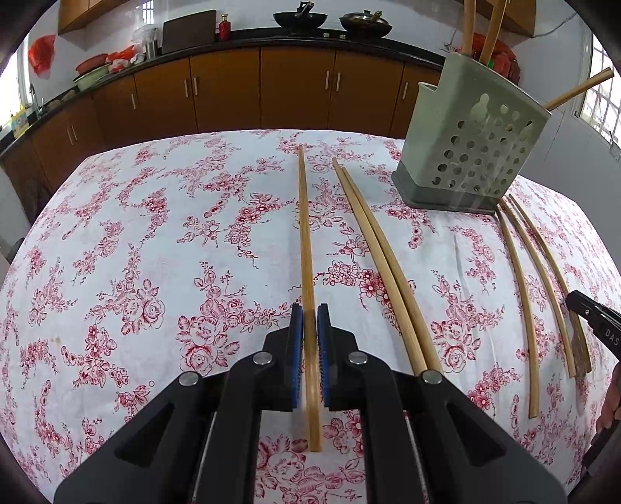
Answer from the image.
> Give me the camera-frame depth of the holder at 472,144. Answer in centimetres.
About 15.0 centimetres.
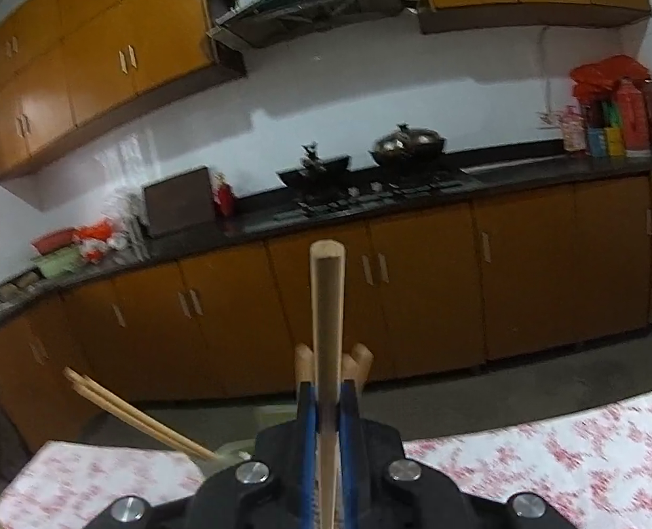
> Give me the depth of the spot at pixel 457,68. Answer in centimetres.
About 172.8 centimetres.
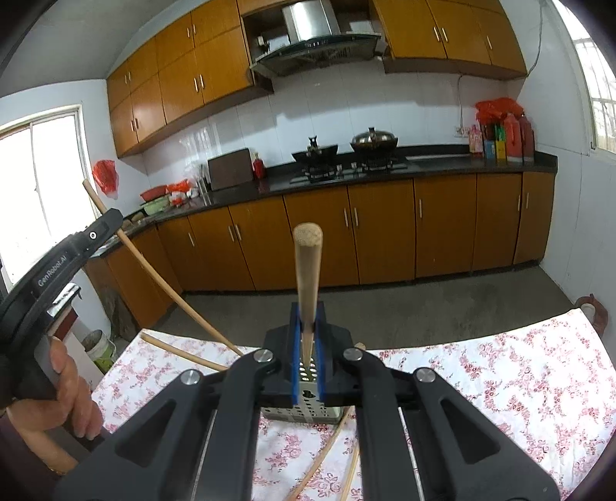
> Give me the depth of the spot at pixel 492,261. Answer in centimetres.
About 128.0 centimetres.
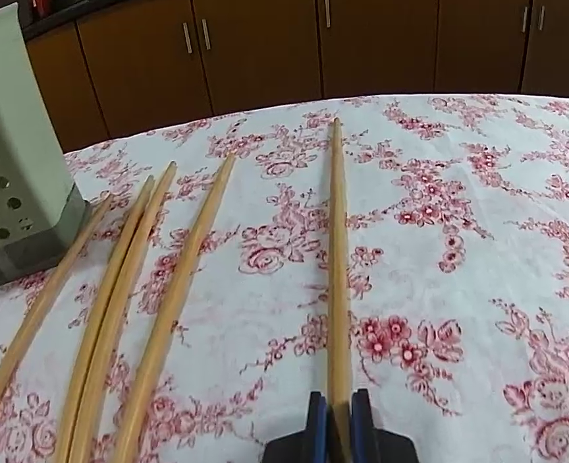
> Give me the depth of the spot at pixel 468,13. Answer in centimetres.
About 119.6 centimetres.
